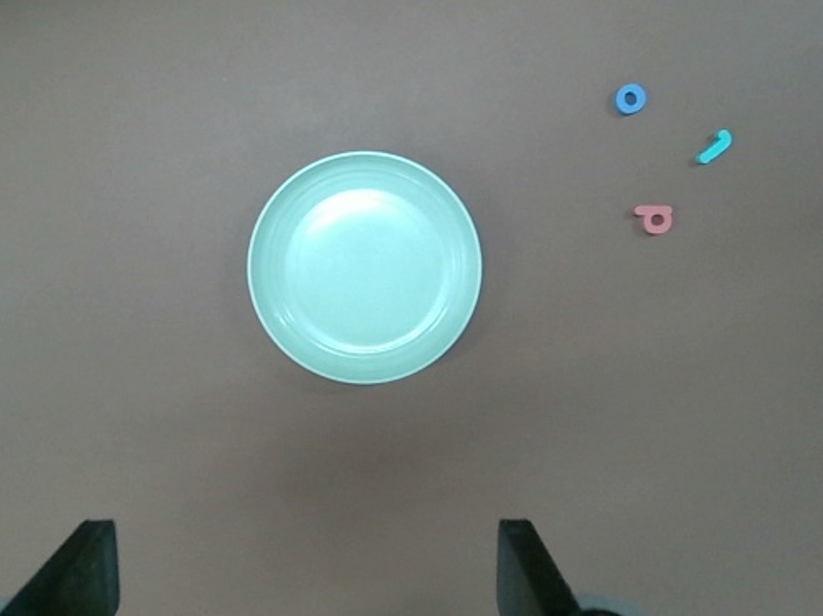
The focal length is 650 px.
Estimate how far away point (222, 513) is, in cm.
59.4
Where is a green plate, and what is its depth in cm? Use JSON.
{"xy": [365, 253], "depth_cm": 56.3}
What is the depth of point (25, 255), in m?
0.573
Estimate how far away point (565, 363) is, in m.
0.578
